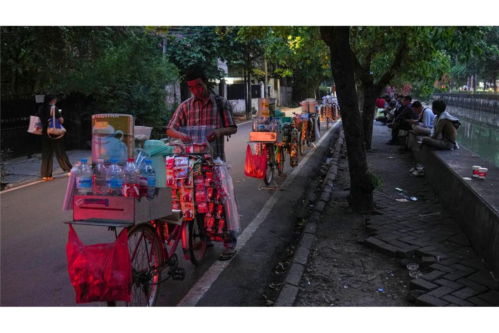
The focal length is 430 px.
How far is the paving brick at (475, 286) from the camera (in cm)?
404.7
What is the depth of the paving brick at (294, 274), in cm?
445.3
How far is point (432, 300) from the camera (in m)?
3.770
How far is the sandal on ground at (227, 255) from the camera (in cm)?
475.0
